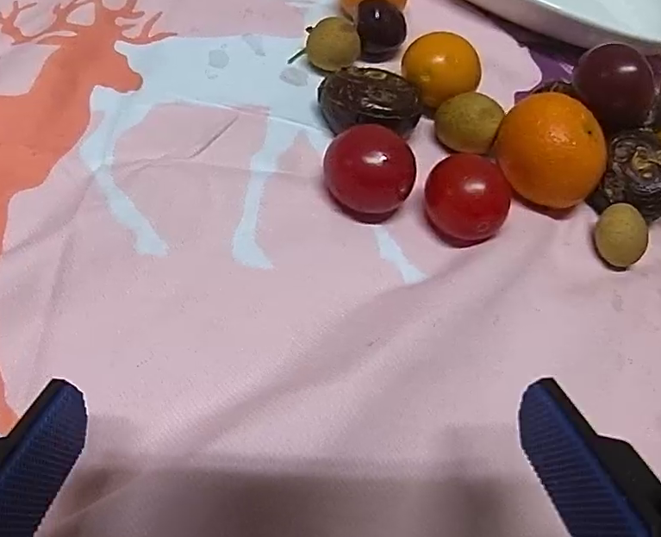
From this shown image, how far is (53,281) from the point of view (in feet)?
0.48

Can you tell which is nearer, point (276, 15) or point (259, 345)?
point (259, 345)

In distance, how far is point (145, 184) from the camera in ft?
0.57

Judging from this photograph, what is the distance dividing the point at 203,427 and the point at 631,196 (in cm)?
18.1

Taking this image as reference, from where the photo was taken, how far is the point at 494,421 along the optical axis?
146mm

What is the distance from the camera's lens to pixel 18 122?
0.588ft

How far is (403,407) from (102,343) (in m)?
0.09

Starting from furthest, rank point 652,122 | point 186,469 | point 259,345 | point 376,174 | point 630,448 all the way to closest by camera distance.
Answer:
point 652,122 → point 376,174 → point 259,345 → point 186,469 → point 630,448

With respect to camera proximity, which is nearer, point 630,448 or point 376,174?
point 630,448

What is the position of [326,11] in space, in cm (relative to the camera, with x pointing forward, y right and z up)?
(26.2, -0.1, 13.8)

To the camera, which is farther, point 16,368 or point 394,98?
point 394,98

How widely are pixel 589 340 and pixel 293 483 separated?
10.9 centimetres

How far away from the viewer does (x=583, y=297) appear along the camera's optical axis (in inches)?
6.96

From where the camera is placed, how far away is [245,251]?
0.551ft

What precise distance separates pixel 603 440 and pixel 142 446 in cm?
10.9

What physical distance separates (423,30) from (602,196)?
0.13 meters

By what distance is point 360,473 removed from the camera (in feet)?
0.43

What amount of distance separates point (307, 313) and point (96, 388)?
0.07 m

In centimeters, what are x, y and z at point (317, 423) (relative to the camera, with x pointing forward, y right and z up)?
(13.8, -0.3, -4.2)

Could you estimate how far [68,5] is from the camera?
227mm

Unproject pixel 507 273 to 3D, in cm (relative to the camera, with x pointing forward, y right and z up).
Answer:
(17.6, 6.1, -0.2)

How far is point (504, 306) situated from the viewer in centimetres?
16.9

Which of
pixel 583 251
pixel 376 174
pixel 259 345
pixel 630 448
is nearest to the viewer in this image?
pixel 630 448
